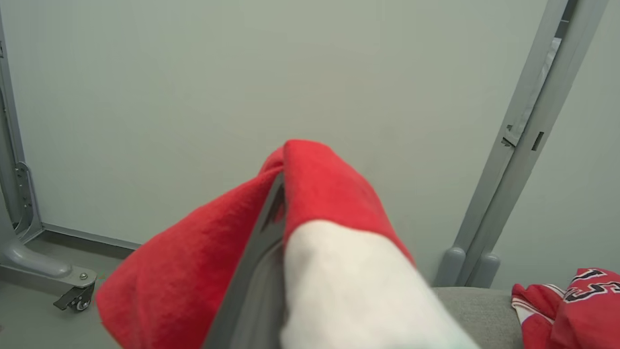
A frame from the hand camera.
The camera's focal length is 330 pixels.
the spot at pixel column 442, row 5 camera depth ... 516 mm
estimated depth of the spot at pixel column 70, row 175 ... 696 mm
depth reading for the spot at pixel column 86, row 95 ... 614 mm
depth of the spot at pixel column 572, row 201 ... 634 mm
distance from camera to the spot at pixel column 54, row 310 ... 658 mm
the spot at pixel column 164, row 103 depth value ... 613 mm
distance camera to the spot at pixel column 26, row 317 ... 630 mm
